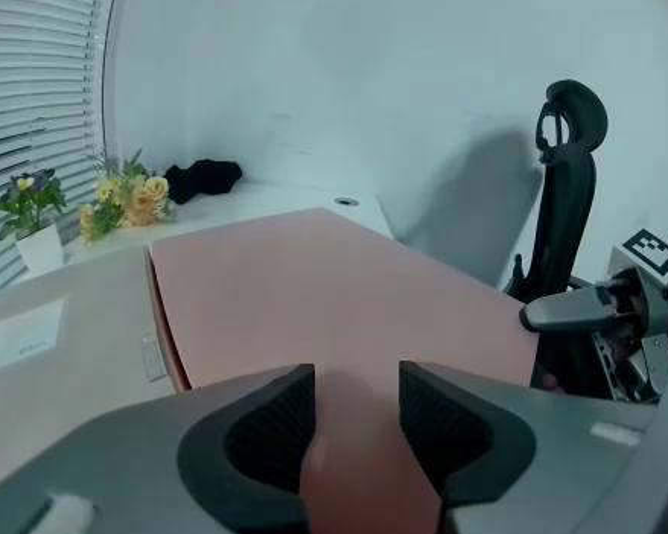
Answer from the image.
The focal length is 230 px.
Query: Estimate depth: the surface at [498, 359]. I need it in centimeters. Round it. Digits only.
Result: 12
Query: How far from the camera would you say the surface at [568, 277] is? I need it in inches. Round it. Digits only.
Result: 12
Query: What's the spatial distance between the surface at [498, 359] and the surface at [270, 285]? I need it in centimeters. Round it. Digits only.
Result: 16
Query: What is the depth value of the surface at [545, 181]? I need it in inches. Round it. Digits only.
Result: 19
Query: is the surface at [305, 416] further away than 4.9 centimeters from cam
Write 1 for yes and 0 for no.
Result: 1
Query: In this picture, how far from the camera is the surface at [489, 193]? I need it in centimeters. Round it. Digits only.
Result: 65
